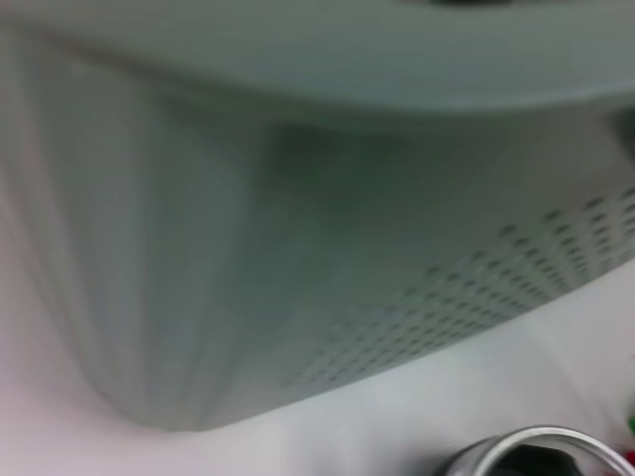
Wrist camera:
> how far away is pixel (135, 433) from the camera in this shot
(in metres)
0.199 m
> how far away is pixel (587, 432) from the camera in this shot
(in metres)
0.243 m
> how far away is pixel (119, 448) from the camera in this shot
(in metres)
0.195 m
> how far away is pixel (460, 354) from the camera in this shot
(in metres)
0.244 m
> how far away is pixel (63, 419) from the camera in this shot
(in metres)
0.195 m
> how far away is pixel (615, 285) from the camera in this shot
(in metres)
0.284 m
